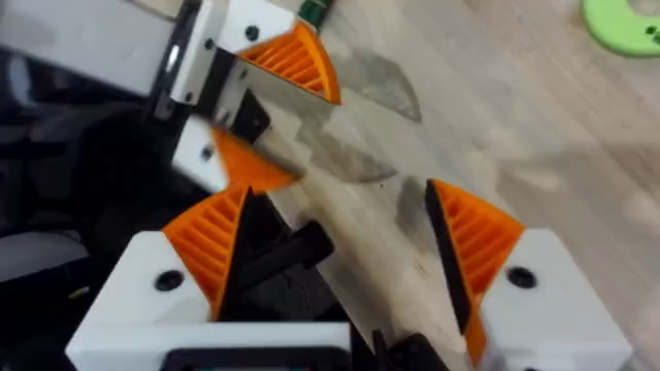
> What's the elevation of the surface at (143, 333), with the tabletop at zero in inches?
12.8in
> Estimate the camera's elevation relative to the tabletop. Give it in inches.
15.1in
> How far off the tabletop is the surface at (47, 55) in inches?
10.2in
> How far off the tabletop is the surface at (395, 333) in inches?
0.0in
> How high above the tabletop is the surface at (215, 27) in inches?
7.5in
